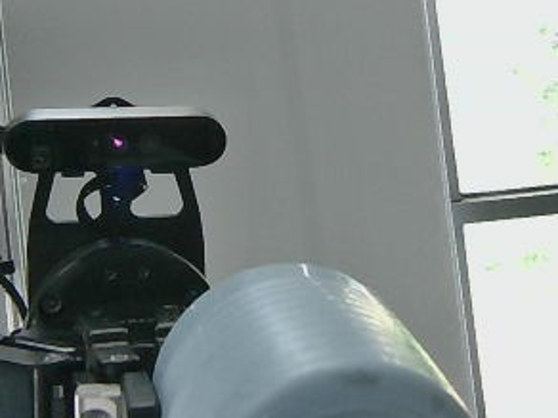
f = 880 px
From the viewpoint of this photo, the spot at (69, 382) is 10.3 in away.
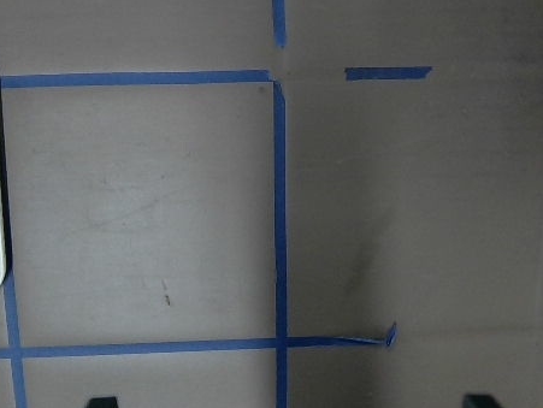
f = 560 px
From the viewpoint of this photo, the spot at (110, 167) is 18.5 in away.
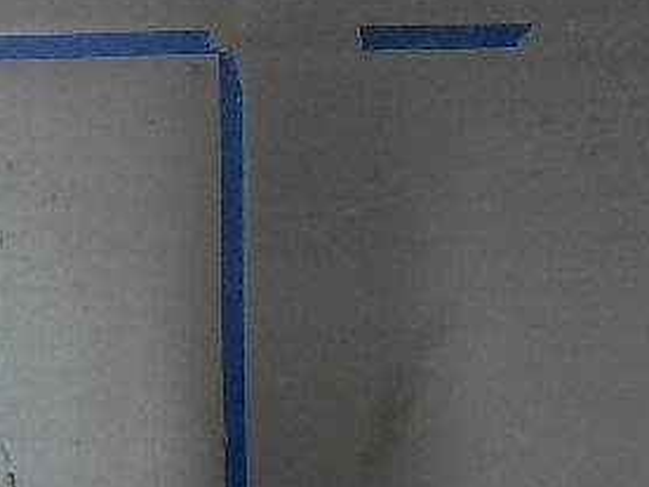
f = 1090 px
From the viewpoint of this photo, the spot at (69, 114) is 18.1 in away.
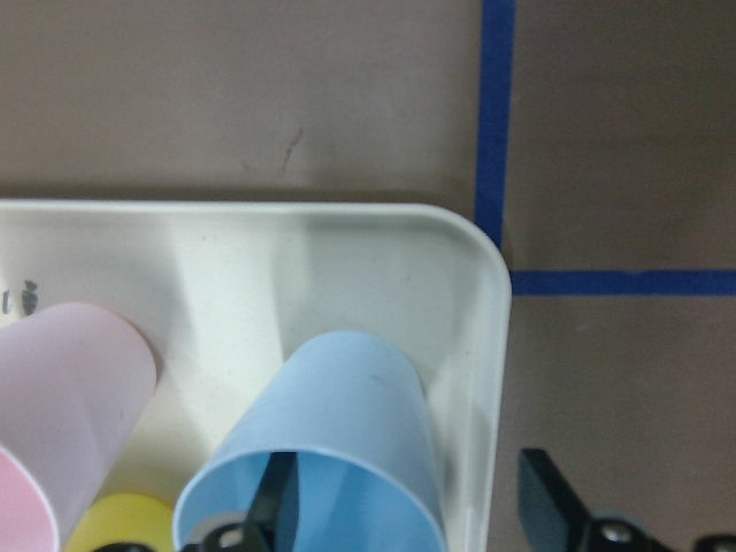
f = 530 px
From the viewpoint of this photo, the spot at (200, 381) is 9.0 in away.
